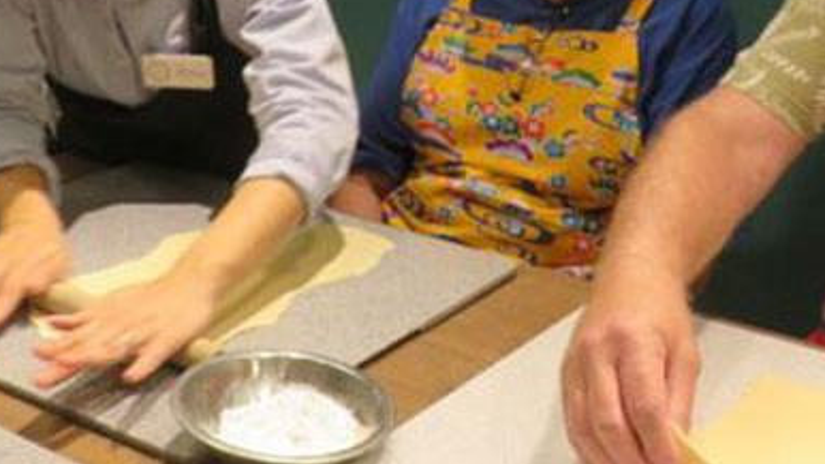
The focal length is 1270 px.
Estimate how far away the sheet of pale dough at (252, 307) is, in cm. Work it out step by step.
Edge pixels: (36, 307), (391, 242)
Physical size ≈ 35.5 cm
Apparent size = √((391 − 36)² + (307 − 242)²) = 361 px
Distance = focal length × physical size ÷ apparent size = 1270 × 35.5 ÷ 361 = 124.9 cm
